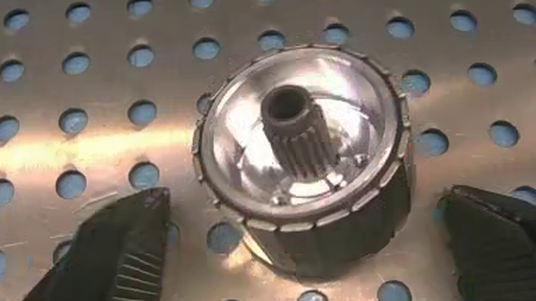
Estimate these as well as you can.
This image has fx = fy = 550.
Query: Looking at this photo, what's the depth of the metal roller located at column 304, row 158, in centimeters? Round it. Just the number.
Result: 9
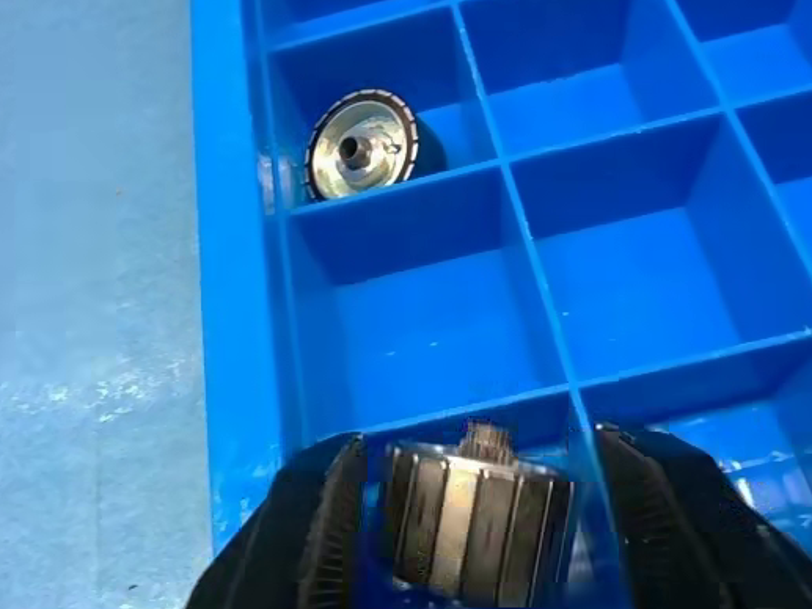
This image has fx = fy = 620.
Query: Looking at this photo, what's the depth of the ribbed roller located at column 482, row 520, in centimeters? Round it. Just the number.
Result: 10
